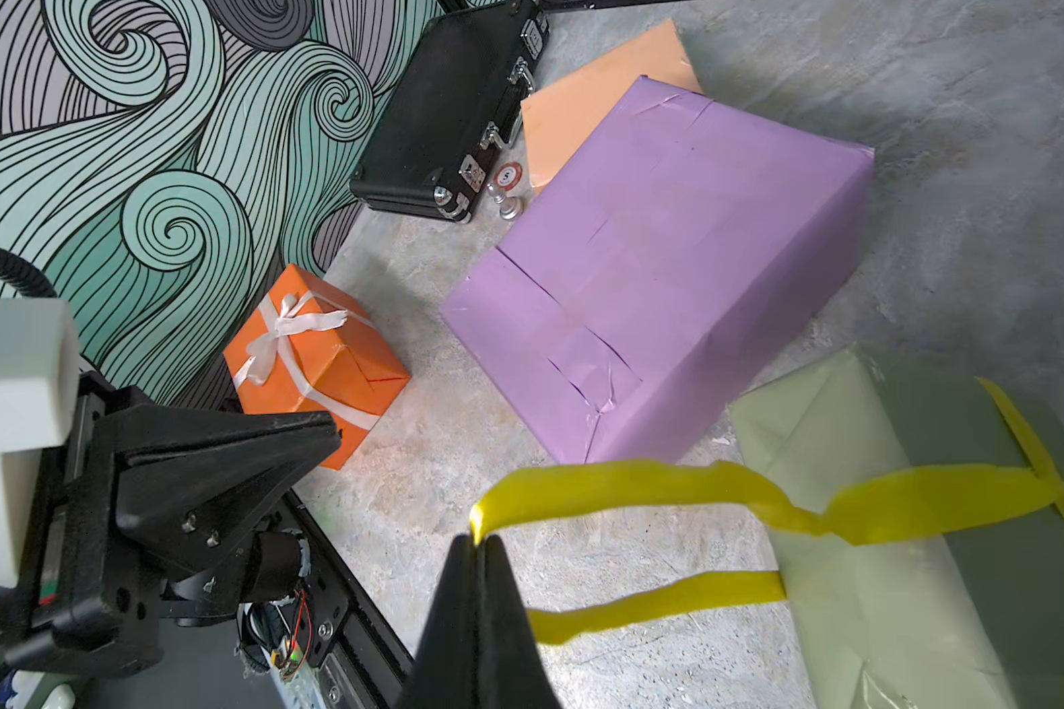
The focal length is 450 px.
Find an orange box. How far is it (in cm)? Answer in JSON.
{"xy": [327, 384], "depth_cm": 45.8}
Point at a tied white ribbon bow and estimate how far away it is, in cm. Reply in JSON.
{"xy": [285, 328], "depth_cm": 49.8}
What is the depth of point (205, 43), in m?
0.577
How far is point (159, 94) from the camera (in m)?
0.560
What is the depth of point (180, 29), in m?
0.556
